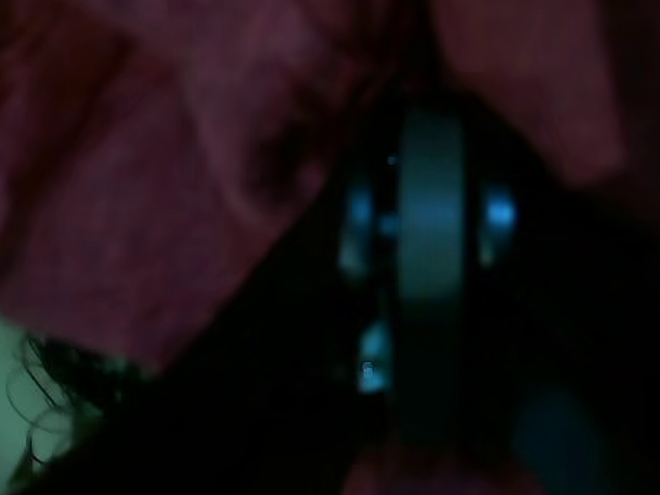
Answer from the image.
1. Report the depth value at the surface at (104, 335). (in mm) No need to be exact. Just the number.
162
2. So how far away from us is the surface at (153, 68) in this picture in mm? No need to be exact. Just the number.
157
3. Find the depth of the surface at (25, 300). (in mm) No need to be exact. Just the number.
167
